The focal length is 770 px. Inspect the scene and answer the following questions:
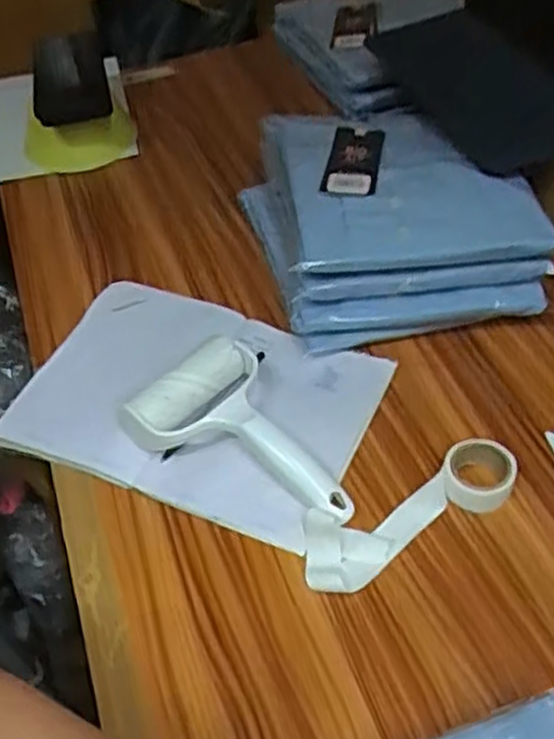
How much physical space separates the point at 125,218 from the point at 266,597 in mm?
632

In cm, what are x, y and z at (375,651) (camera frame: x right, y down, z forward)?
(6.5, 18.4, 49.1)

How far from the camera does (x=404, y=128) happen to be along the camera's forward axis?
2.544 ft

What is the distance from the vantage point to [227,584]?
530mm

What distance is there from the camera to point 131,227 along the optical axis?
40.23 inches

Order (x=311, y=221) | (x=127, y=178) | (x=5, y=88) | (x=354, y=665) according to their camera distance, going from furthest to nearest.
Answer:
(x=5, y=88)
(x=127, y=178)
(x=311, y=221)
(x=354, y=665)

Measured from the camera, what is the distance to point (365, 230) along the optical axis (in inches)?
24.81

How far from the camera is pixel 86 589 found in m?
0.533

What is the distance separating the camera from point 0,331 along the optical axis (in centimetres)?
79.0

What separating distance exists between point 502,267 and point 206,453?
0.924 ft

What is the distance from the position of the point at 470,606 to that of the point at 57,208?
710 mm

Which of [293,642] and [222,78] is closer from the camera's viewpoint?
[293,642]

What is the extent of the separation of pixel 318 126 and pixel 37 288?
0.488 m

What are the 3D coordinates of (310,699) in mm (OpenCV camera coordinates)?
(21, 208, 470)

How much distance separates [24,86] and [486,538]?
2.903 feet

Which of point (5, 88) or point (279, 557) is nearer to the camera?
point (279, 557)

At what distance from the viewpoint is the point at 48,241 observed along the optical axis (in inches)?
39.67

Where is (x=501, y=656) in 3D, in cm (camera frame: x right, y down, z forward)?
(14.6, 18.7, 49.2)

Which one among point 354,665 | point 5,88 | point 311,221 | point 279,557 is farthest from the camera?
point 5,88

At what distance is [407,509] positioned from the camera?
55.6 cm

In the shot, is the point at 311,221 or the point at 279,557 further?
the point at 311,221

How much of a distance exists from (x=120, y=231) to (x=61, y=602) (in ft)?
1.600

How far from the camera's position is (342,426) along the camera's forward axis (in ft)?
2.014
